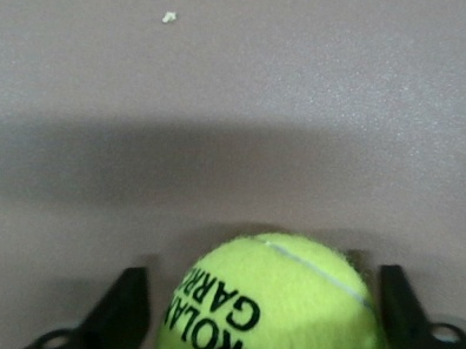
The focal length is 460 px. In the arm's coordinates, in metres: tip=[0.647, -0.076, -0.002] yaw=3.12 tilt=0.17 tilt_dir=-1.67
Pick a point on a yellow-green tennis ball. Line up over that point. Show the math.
Yellow-green tennis ball: pixel (268, 322)
Where the gripper would land: (264, 283)
Offset right in the image ≈ 0.004 m
Offset up in the image ≈ 0.008 m, after correcting for the viewing angle (in raw pixels, the point is below the landing spot)
Image right, in the arm's axes = (cos(yaw), sin(yaw)) = (cos(3.12), sin(3.12)) = (-1.000, 0.022)
Image up, in the arm's axes = (-sin(yaw), cos(yaw)) = (-0.022, -1.000)
Move = offset right · image right + offset up · image up = 0.004 · (-1.000, 0.022) + 0.008 · (-0.022, -1.000) = (-0.004, -0.008) m
Goal = tip + move = (0.647, -0.076) + (-0.004, -0.008) = (0.643, -0.084) m
Distance to move = √((-0.004)² + (-0.008)²) = 0.009 m
Lined up before the move (within 0.02 m)? 0.009 < 0.02, so yes
